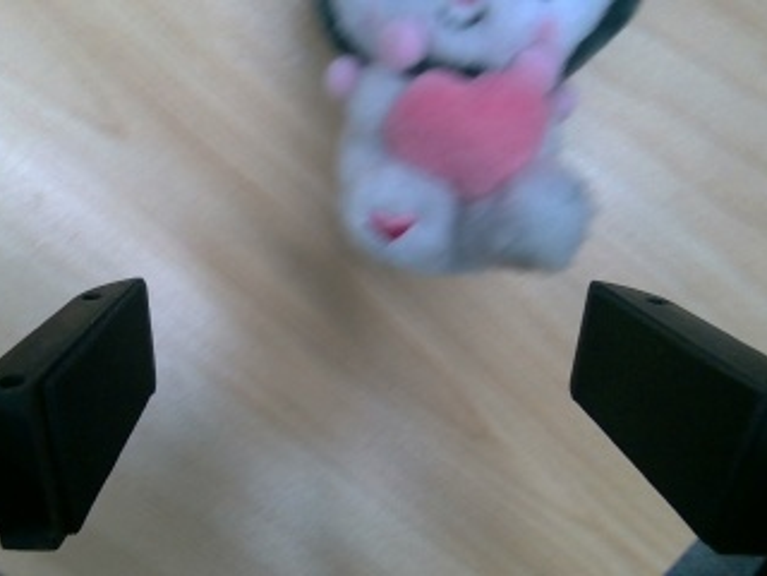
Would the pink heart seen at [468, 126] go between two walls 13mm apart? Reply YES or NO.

NO

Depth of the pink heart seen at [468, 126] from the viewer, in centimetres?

~9.7cm

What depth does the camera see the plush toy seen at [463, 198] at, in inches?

~4.0in

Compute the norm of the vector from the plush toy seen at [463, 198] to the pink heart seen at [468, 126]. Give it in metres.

~0.013m

